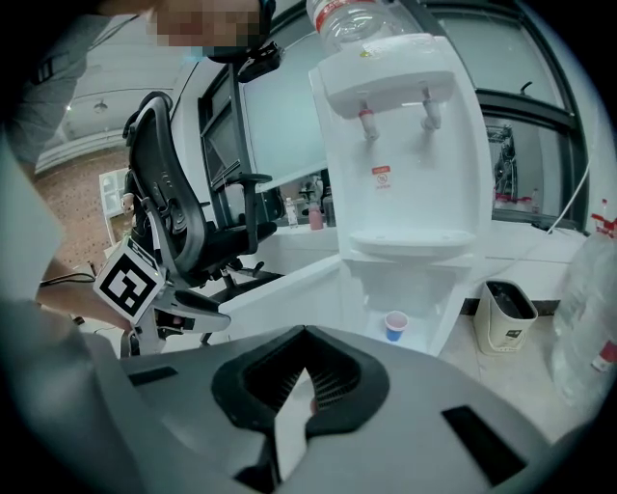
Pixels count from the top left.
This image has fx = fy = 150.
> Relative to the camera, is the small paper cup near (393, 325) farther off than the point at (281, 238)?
nope
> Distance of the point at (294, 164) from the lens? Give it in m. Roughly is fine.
1.01 m
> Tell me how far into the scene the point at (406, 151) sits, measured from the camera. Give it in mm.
198 mm
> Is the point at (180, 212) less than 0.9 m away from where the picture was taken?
yep
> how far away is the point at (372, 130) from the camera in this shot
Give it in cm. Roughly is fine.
18 cm
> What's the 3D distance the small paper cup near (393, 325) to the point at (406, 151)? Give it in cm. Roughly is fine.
46 cm
